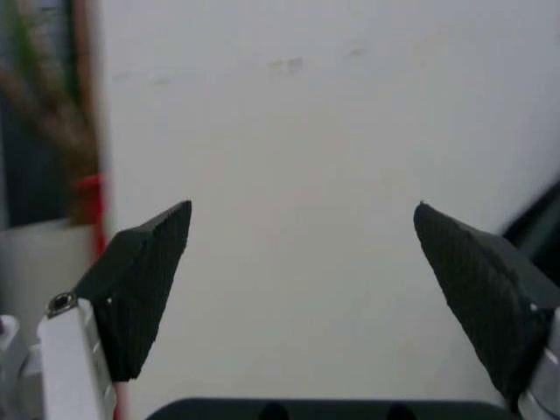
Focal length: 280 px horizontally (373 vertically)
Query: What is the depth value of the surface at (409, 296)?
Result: 42.1 cm.
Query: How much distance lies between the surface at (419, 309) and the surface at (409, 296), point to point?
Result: 2.0 cm.
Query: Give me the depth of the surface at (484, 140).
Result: 40.3 cm.
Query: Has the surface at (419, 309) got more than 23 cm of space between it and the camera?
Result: Yes.
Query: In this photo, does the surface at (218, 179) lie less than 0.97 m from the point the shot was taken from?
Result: Yes.
